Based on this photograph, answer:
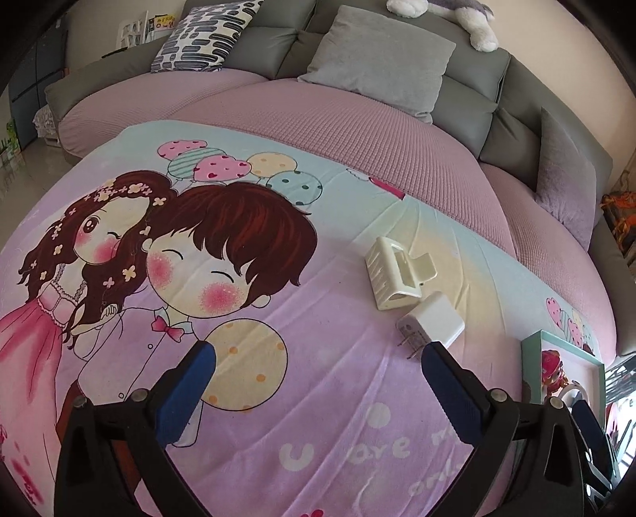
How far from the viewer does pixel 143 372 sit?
0.404 feet

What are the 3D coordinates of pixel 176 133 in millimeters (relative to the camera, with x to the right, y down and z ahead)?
(-208, -209, 274)

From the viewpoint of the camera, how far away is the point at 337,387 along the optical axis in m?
0.150

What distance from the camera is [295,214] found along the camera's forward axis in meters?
0.220

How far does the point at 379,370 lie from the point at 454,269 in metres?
0.143

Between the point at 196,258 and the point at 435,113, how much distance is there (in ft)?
2.638

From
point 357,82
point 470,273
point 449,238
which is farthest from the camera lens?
point 357,82

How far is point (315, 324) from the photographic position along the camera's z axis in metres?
0.169

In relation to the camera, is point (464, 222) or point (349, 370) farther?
point (464, 222)

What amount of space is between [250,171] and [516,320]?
352mm

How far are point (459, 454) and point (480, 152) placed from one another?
92.4 cm

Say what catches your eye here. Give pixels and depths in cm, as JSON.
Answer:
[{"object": "white plug charger", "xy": [431, 322], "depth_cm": 16.3}]

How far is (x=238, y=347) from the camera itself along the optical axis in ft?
0.496

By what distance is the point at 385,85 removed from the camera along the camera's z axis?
50.9cm

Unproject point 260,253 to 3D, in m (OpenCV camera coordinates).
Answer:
(-0.045, -0.016, 0.189)

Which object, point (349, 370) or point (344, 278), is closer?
point (349, 370)

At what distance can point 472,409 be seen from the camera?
62 mm

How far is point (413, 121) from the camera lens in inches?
20.42
